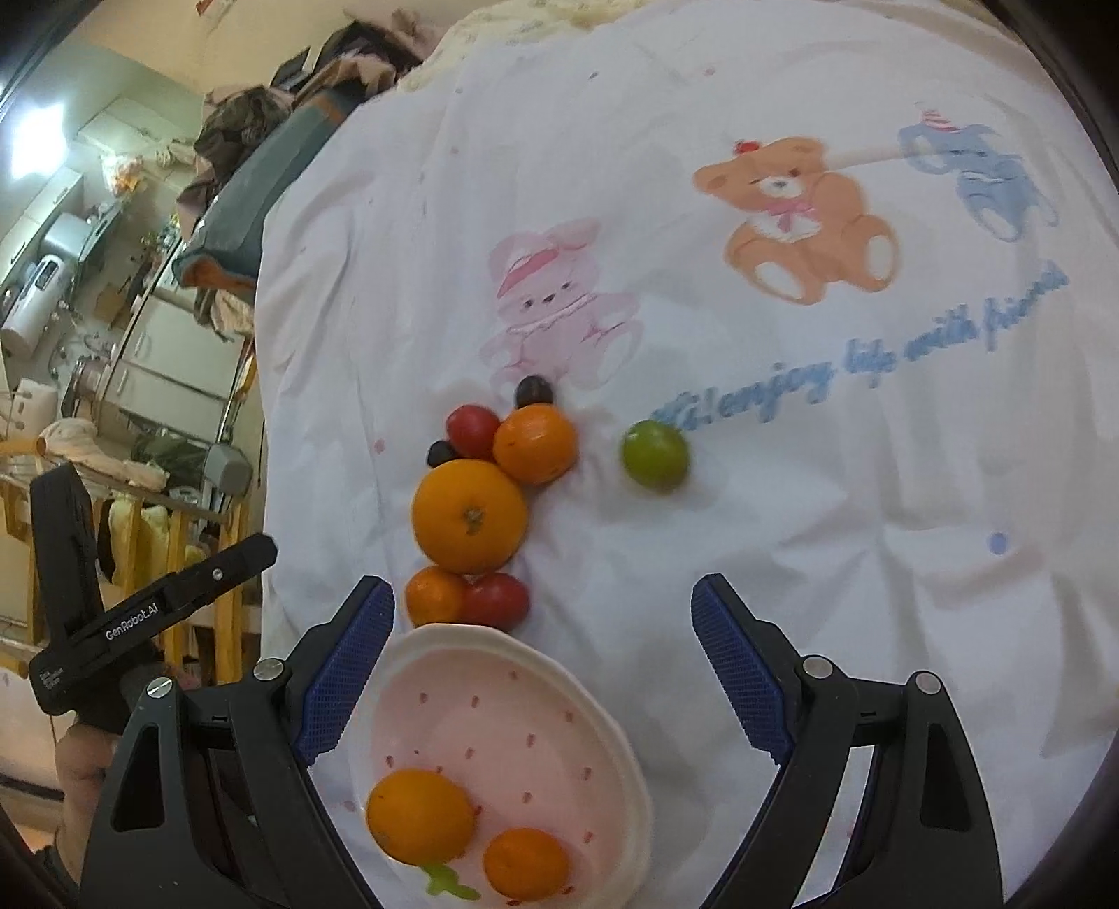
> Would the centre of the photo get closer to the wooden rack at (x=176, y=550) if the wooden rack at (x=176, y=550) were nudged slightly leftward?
no
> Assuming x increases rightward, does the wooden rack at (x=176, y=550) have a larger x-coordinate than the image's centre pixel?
no
